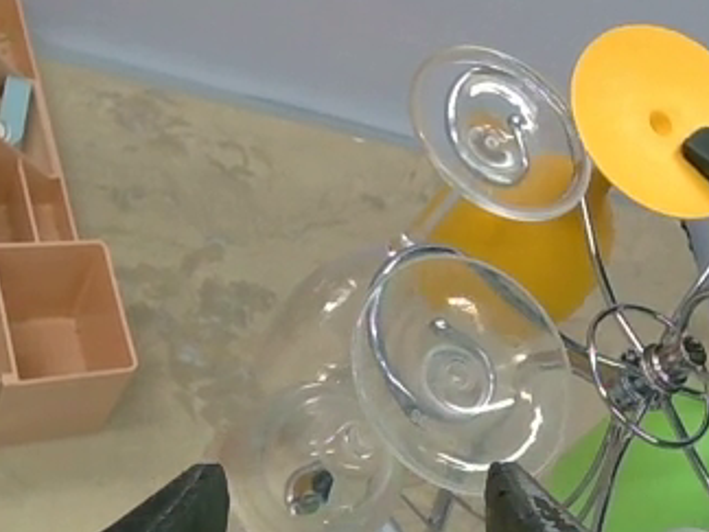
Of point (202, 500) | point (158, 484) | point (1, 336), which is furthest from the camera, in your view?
point (158, 484)

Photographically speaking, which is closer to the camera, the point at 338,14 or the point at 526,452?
the point at 526,452

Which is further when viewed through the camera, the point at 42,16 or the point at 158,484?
the point at 42,16

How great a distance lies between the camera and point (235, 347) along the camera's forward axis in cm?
60.8

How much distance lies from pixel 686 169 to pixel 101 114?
0.495m

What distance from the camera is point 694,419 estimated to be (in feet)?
1.009

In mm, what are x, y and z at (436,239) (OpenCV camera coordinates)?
(28, -9, 294)

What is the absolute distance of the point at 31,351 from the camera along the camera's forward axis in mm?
537

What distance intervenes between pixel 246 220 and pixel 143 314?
4.91 inches

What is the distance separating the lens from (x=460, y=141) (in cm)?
28.0

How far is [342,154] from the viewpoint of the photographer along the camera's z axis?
0.764m

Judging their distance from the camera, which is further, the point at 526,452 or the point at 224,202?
the point at 224,202

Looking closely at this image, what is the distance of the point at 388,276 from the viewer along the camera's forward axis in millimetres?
233

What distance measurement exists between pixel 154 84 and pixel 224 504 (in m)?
0.613

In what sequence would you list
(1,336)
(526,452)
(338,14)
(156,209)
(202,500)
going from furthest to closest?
(338,14) > (156,209) > (1,336) > (526,452) > (202,500)

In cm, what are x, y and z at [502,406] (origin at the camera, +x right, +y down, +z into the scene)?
(4.1, 3.9, 23.0)

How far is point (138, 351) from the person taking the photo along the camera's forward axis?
574 mm

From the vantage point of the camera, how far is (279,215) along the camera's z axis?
69.2cm

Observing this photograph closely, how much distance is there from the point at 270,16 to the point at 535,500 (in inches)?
25.02

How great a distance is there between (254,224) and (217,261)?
5.1cm

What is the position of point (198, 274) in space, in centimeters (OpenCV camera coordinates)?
(-11.3, 0.7, 62.8)

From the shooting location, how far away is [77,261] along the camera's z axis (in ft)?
1.680

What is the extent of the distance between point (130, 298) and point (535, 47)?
1.368 feet
